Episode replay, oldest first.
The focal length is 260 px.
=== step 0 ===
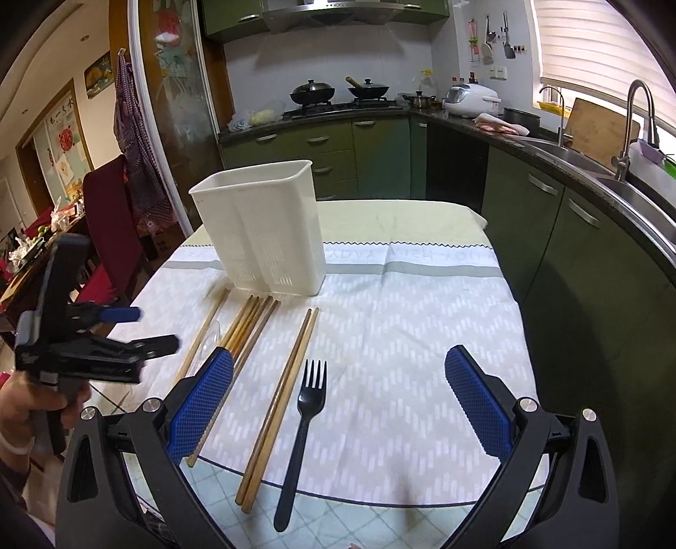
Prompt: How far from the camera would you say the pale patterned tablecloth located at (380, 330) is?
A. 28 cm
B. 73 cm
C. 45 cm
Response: A

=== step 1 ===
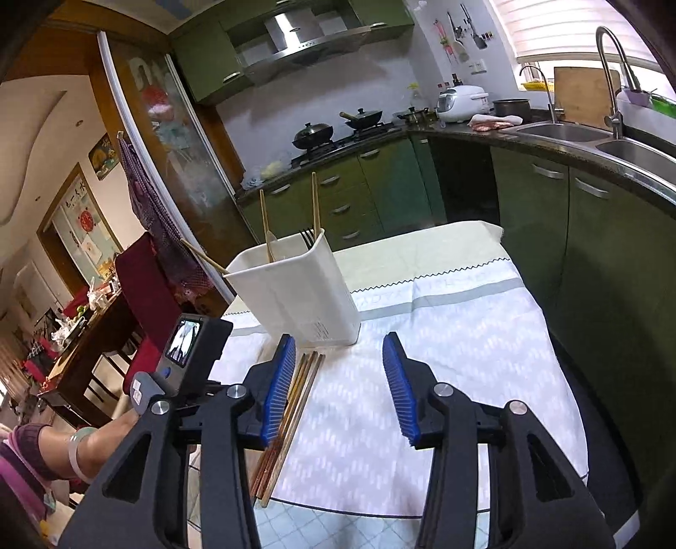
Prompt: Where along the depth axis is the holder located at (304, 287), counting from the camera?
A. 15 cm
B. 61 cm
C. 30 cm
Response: C

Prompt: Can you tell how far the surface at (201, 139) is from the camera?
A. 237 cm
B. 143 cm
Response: B

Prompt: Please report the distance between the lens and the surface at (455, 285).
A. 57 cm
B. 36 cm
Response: B

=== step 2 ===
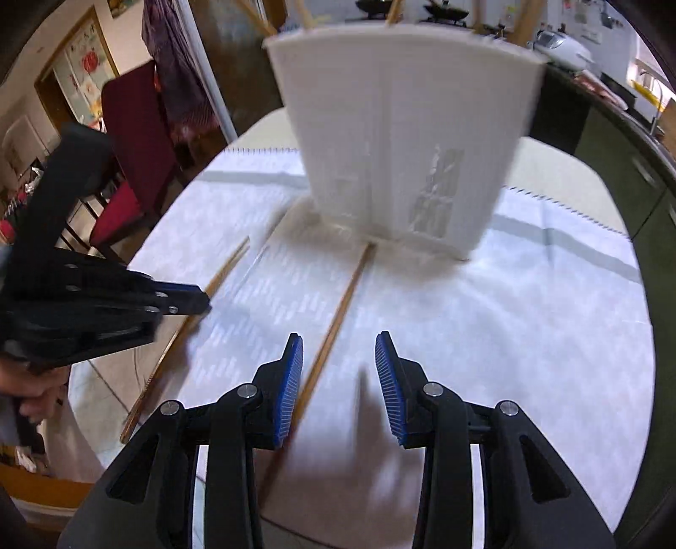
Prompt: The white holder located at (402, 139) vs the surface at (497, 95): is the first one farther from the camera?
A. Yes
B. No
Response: A

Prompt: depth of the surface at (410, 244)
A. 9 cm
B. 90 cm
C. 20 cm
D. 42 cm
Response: C

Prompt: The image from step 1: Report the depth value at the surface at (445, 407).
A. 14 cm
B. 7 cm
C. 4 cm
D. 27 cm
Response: B

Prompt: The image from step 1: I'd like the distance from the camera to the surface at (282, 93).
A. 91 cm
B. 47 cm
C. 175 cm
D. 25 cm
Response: C

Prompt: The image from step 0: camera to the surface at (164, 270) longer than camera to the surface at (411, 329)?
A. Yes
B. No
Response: A

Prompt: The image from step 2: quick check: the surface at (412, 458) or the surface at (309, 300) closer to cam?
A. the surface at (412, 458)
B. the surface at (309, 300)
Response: A

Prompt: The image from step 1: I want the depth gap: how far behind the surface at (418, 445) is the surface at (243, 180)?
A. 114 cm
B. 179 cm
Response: B

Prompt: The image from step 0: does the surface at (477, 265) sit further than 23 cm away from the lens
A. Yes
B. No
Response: A

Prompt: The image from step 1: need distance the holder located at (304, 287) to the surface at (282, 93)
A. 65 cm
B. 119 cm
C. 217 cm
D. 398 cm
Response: C

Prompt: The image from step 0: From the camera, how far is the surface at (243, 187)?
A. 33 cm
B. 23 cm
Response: B

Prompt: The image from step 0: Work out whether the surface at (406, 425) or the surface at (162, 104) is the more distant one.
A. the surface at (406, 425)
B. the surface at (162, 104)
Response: B

